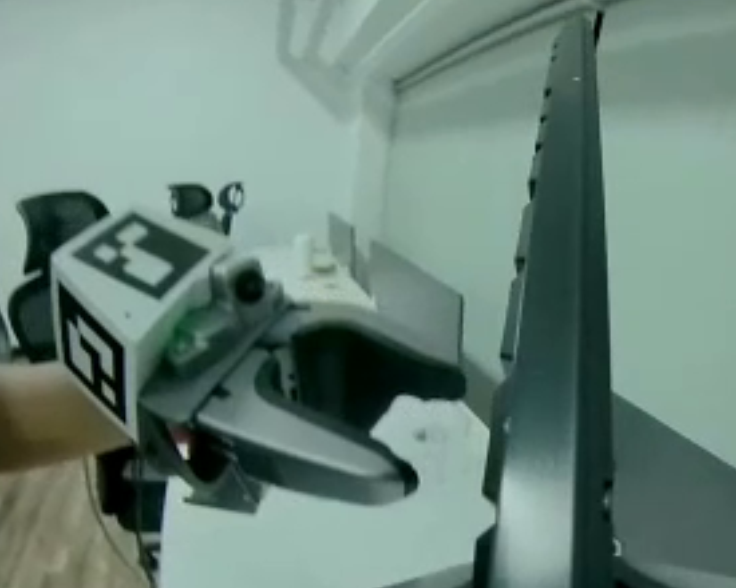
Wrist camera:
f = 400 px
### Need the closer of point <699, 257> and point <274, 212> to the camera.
point <699, 257>

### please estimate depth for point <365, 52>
1.92 m

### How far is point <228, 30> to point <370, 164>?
1.08 m

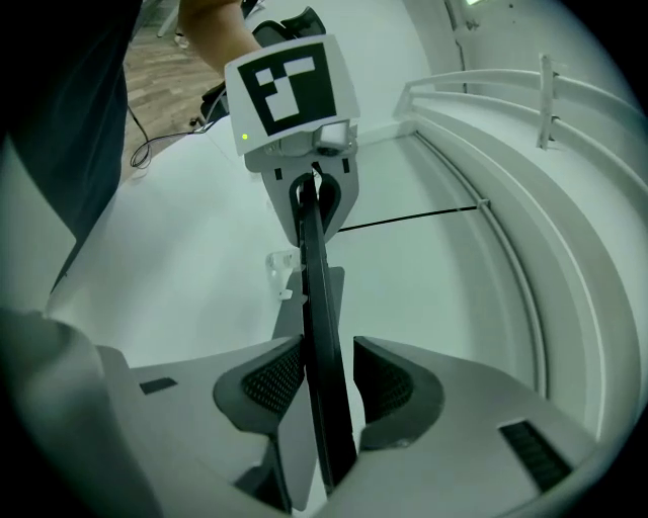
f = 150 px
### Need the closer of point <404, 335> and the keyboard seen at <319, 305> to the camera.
the keyboard seen at <319, 305>

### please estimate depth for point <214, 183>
0.35 m

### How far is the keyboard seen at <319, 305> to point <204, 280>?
0.35 m

